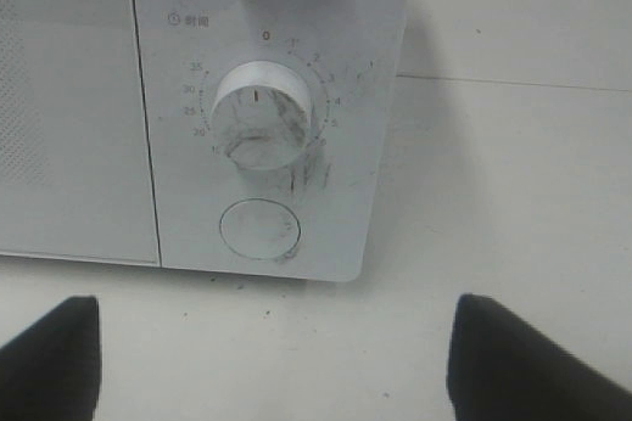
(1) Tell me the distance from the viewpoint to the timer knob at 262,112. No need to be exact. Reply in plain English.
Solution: Looks like 21 centimetres.
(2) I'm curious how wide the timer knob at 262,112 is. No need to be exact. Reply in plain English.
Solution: 3 centimetres or so.
